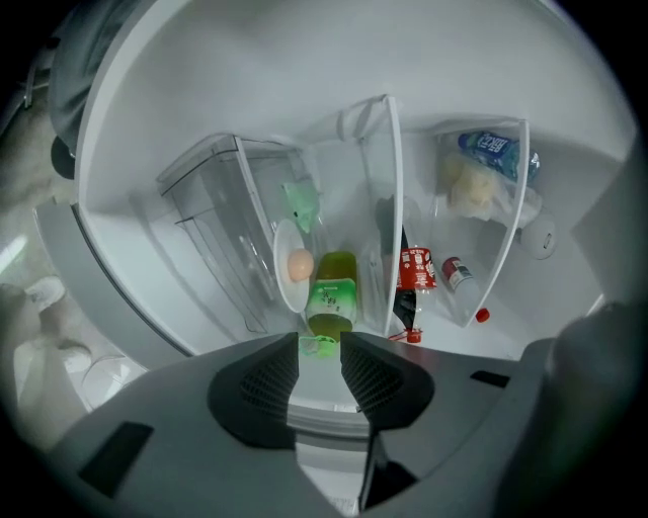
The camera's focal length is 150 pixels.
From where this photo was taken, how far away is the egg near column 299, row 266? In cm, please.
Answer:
23.1
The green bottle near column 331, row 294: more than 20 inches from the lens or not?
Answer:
no
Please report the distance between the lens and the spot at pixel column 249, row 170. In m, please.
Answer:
0.160
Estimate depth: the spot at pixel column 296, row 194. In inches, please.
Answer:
10.9
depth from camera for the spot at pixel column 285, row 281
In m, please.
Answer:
0.214
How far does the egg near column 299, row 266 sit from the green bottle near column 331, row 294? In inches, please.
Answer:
4.8
